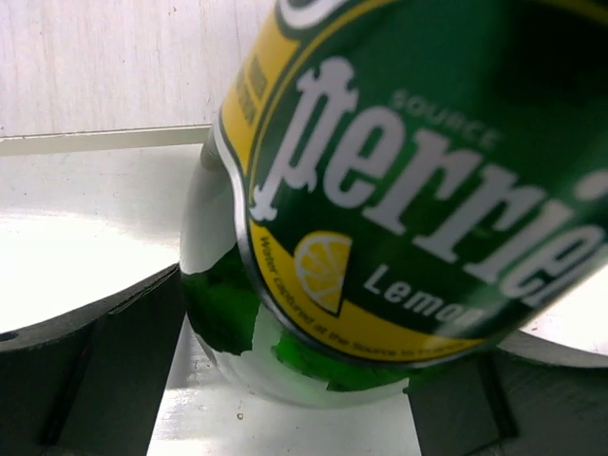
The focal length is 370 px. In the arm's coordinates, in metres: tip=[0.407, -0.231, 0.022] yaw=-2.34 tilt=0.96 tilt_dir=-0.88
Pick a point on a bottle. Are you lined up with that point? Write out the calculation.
Bottle: at (400, 189)
Going straight down, the gripper lands at: (287, 274)
Gap right in the image: about 0.006 m
Gap up in the image: about 0.017 m
Image right, in the arm's axes = (cos(yaw), sin(yaw)) = (cos(-2.34), sin(-2.34)) = (-0.696, -0.718)
Image up, in the arm's axes = (-sin(yaw), cos(yaw)) = (0.718, -0.696)
Move = gap right * image right + gap up * image up = 0.006 * (-0.696, -0.718) + 0.017 * (0.718, -0.696) = (0.008, -0.016) m
Goal = tip + move = (0.407, -0.231) + (0.008, -0.016) = (0.415, -0.247) m
Length of the move = sqrt(0.008^2 + (-0.016)^2) = 0.018 m
Lined up (within 0.02 m)? 0.018 < 0.02, so yes
